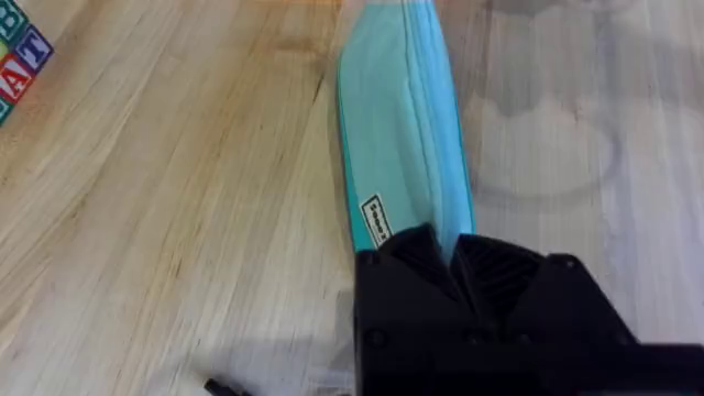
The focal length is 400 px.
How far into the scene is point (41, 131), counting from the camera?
Approximately 30.7cm.
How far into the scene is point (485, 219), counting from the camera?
Approximately 28.6cm.
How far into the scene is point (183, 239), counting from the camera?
Approximately 27.5cm.
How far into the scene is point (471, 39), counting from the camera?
Approximately 35.3cm.
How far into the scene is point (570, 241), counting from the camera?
Approximately 28.1cm.
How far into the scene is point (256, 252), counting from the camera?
Approximately 27.2cm.
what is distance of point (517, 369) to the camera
Approximately 8.9cm.
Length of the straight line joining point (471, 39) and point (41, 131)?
Approximately 35.8cm.
